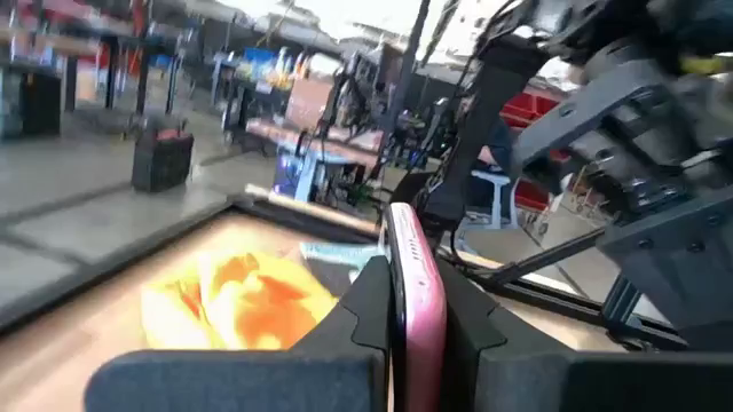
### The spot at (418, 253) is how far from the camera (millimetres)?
90 mm

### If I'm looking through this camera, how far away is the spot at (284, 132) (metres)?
2.461 m

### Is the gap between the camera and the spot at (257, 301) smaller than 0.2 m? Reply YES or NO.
NO

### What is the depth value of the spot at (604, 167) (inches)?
5.6 in

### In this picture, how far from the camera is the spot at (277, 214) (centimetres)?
74.1 cm

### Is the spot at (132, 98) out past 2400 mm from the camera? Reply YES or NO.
YES

